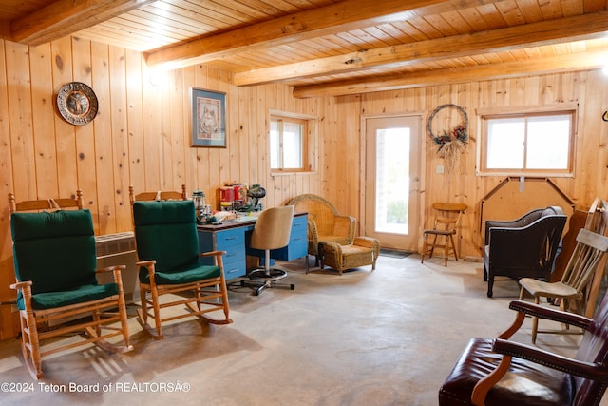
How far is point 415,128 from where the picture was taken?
6168 mm

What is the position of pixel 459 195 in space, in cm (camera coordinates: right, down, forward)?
(211, -10, 591)

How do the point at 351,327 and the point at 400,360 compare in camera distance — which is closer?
the point at 400,360

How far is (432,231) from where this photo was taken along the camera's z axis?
5582mm

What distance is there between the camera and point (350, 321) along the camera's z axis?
3.58 meters

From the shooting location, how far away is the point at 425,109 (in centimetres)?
604

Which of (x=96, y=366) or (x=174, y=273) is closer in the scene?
(x=96, y=366)

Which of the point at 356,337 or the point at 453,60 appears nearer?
the point at 356,337

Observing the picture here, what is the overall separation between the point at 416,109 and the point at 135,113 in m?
3.78

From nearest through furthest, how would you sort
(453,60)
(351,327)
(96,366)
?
(96,366) → (351,327) → (453,60)

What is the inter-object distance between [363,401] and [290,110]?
14.2 feet

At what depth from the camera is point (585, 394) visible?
61.8 inches

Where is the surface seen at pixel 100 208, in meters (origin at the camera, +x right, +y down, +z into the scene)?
(-1.81, 0.05, 3.88)

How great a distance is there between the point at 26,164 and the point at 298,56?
267 centimetres

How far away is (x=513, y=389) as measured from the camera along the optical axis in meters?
1.73

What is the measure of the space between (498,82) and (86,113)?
4.74 metres

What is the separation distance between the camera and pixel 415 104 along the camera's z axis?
6.11 metres

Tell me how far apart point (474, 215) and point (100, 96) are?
468cm

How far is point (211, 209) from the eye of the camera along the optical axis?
4.90 metres

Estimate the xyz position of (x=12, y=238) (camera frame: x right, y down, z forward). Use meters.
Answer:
(-2.01, 0.24, 3.01)

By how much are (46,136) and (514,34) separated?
3856 mm

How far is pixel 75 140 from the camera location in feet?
12.1

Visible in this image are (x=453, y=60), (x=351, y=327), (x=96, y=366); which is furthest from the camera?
(x=453, y=60)
